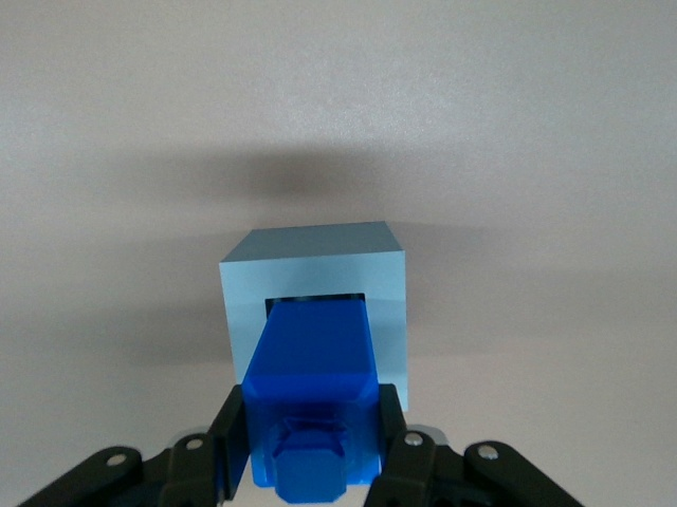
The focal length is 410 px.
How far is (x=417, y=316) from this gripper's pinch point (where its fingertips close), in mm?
147

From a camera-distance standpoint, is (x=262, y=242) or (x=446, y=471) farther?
(x=262, y=242)

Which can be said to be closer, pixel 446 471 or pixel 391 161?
pixel 446 471

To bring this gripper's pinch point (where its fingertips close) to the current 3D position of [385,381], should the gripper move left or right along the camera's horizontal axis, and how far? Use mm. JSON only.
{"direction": "right", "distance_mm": 32}

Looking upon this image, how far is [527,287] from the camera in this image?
0.932 feet

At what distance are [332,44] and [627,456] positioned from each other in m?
0.378

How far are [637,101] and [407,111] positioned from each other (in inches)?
5.70

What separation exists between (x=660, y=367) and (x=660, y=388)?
1.8 centimetres

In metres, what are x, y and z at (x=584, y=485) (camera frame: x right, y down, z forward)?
(0.197, 0.189, 0.329)

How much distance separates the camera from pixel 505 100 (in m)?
0.252

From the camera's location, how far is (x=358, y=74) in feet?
0.811

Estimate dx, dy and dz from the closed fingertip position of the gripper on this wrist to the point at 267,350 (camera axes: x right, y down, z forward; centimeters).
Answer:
(-2.0, -1.5, 0.5)

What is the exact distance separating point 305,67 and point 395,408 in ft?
0.672

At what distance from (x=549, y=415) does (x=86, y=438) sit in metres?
0.358

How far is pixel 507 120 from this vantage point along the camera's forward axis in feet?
0.838

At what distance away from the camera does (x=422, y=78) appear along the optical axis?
0.815 feet

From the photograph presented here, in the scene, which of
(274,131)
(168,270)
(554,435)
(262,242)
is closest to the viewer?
(262,242)

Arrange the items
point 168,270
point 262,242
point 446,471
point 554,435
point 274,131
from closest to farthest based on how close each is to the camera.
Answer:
point 446,471 → point 262,242 → point 274,131 → point 168,270 → point 554,435

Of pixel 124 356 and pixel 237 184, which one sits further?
pixel 124 356

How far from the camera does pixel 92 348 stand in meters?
0.292

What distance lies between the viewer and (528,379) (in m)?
0.303

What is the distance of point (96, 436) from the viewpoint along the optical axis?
0.311m

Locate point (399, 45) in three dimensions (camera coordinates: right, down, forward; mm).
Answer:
(34, -125, 243)

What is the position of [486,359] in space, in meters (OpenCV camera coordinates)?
(0.105, 0.078, 0.298)

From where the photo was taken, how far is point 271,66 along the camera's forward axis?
0.804 feet

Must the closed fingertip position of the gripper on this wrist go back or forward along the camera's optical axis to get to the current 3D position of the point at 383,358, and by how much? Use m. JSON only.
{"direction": "forward", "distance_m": 0.054}

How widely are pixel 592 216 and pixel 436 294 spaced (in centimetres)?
11.7
